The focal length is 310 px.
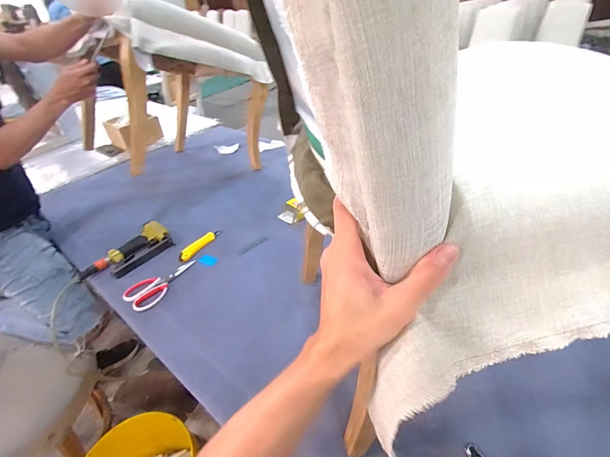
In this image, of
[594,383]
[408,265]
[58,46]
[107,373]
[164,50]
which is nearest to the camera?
[408,265]

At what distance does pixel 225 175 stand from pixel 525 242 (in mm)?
1236

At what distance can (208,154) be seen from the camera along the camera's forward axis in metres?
1.57

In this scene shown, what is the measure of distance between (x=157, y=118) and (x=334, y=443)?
1798 millimetres

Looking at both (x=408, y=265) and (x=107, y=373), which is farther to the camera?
(x=107, y=373)

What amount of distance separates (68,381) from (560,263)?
1198 millimetres

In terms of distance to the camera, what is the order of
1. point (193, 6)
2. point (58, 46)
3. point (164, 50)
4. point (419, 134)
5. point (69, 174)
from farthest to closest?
point (69, 174), point (193, 6), point (58, 46), point (164, 50), point (419, 134)

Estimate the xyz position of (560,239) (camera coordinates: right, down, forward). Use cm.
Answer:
(19.7, 0.8, 24.1)

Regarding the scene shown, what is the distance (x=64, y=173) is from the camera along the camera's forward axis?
165.1cm

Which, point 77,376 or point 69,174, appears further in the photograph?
point 69,174

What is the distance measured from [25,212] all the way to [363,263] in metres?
1.17

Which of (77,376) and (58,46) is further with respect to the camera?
(58,46)

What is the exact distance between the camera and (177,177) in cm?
135.8

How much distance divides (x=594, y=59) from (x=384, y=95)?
1.798ft

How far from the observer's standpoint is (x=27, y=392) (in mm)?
888

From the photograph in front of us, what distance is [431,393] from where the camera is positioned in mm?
221

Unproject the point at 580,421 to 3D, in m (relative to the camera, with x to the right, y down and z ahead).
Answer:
(0.473, 0.332, 0.537)

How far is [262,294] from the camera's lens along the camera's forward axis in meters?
0.78

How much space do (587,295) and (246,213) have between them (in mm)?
992

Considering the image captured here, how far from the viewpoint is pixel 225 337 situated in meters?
0.69

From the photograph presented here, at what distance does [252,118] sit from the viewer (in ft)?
4.19

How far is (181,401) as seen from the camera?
140.7 centimetres

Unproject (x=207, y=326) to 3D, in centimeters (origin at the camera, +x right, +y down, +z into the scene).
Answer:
(-21.9, 22.0, 70.9)
